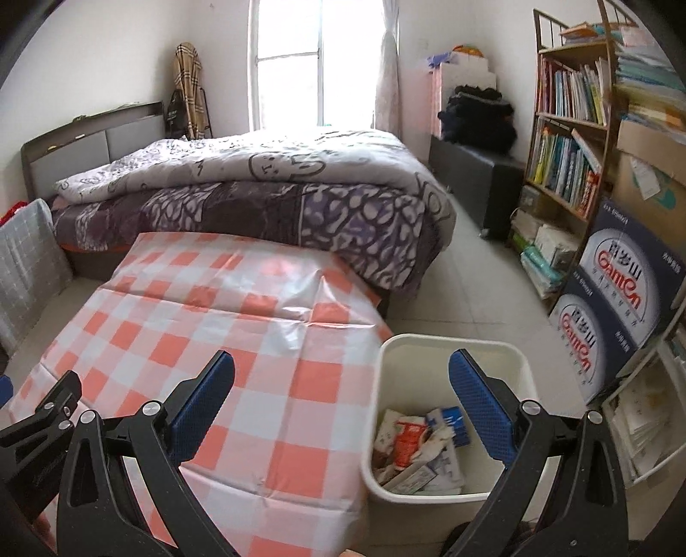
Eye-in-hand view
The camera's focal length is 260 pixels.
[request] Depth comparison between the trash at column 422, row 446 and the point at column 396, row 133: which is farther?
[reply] the point at column 396, row 133
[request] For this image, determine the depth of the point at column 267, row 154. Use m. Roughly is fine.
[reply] 0.64 m
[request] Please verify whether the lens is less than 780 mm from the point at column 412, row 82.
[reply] nope
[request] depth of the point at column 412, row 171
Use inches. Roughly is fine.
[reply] 24 in
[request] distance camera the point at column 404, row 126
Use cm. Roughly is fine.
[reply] 212 cm
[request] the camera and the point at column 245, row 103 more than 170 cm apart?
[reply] yep
